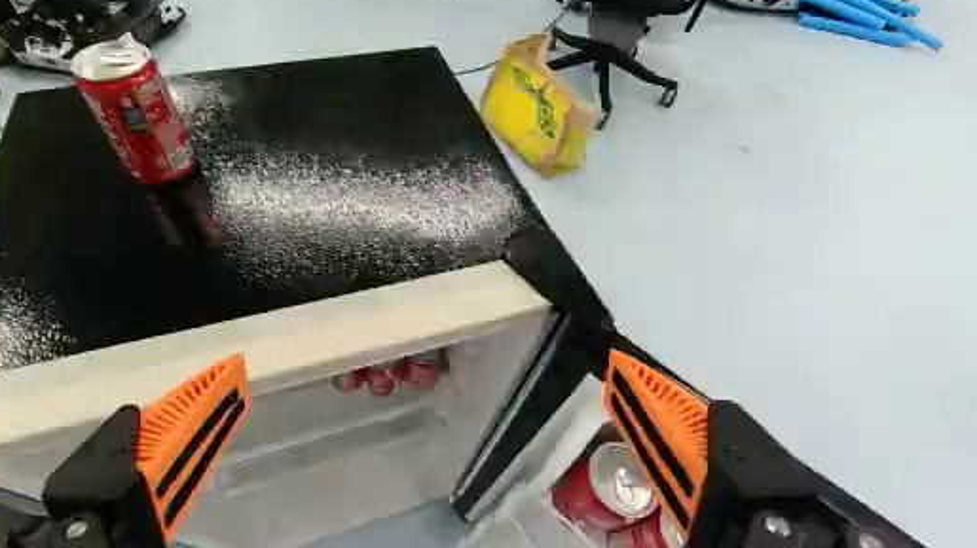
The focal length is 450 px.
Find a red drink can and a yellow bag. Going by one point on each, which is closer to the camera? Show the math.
Red drink can: pixel (604, 492), depth ≈ 33.9 cm
Yellow bag: pixel (528, 107), depth ≈ 160.1 cm
Compare the depths: 33.9 < 160.1
Closer to the camera: red drink can
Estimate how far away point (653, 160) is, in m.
1.72
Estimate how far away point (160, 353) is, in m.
0.30
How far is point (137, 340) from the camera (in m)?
0.31
